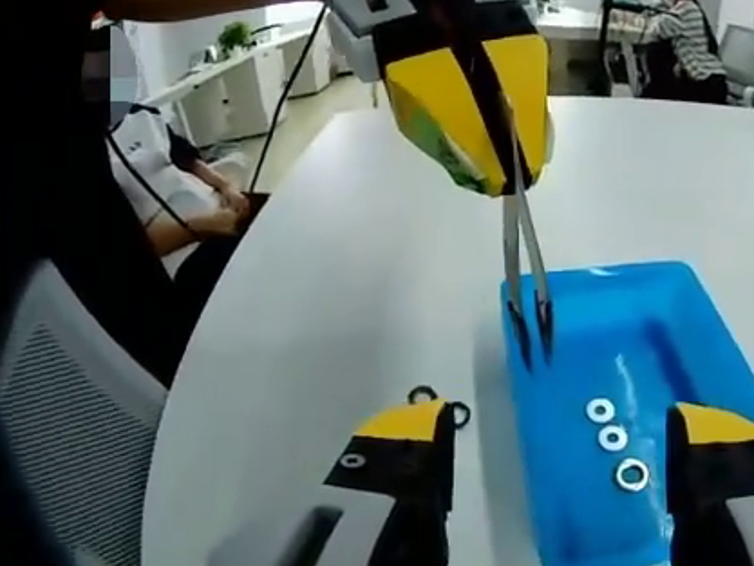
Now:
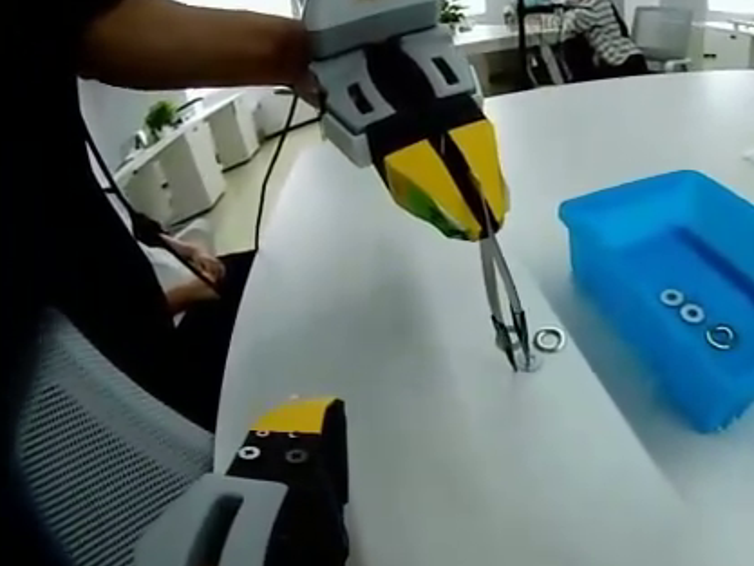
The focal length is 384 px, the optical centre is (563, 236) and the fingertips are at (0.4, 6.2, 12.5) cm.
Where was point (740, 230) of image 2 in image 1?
[708, 353]
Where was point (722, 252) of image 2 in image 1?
[686, 367]
